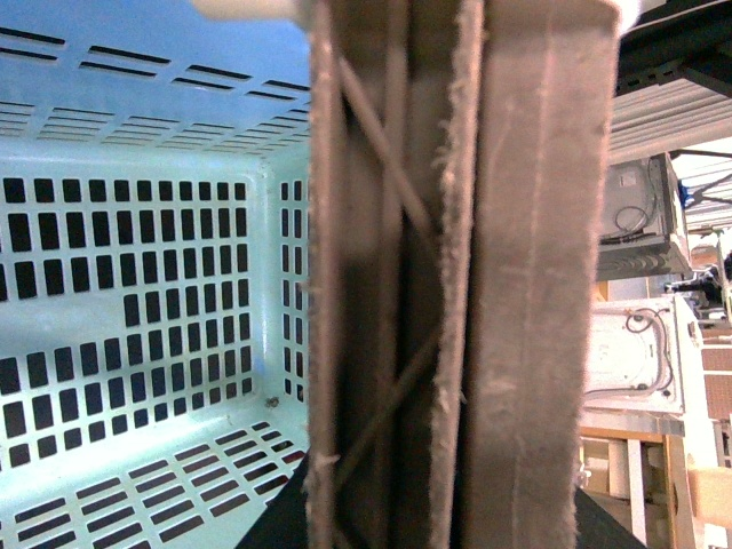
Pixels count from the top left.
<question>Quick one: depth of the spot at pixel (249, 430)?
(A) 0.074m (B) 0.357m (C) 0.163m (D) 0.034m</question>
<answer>(B)</answer>
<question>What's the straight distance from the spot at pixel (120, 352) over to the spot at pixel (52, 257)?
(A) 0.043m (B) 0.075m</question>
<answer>(B)</answer>
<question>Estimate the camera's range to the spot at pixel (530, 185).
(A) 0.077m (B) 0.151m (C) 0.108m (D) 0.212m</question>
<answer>(A)</answer>
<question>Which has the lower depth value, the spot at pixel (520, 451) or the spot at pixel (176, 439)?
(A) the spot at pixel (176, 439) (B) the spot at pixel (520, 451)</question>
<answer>(B)</answer>
